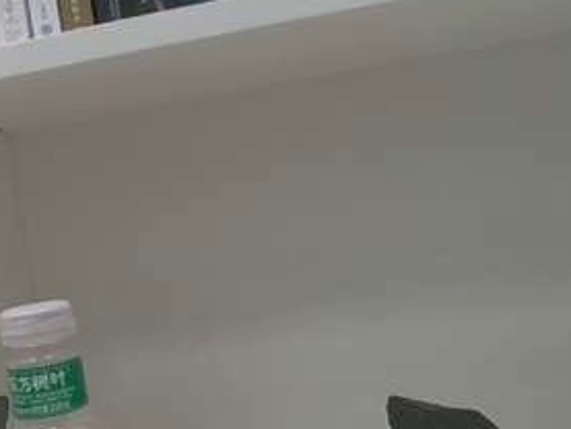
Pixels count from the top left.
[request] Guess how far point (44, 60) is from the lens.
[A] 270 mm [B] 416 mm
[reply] B
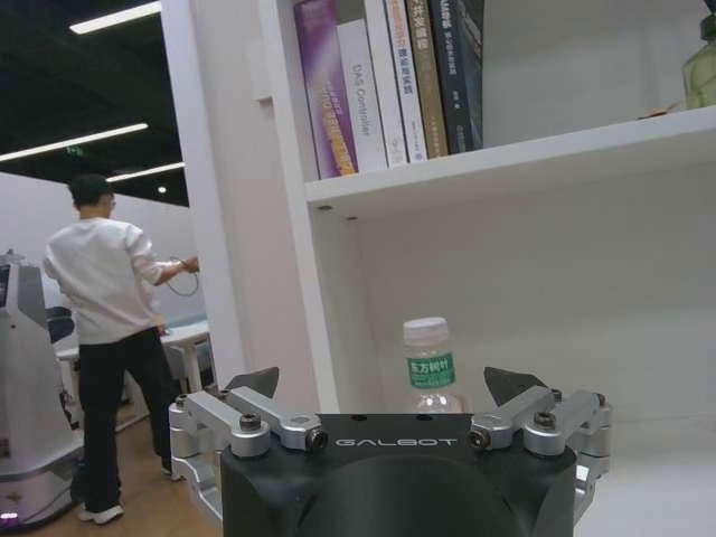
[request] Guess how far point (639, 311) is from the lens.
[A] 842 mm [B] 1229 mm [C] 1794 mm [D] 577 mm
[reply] D
